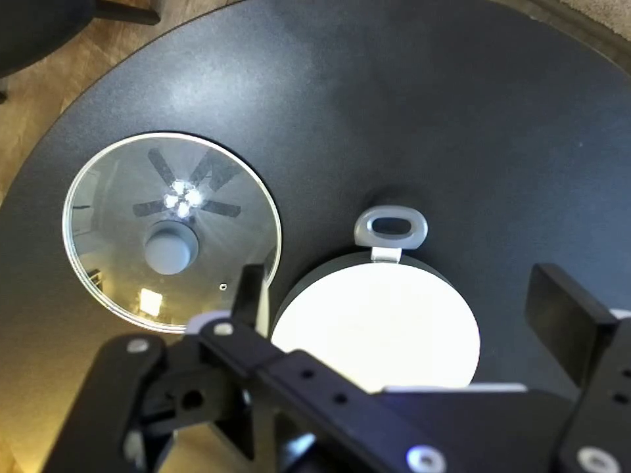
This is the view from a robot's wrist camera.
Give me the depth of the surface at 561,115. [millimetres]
559

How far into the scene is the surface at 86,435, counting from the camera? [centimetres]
8.3

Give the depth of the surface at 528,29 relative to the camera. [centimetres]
52.9

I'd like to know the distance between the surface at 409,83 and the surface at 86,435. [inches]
20.7

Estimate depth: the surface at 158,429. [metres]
0.110

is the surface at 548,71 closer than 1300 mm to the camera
yes

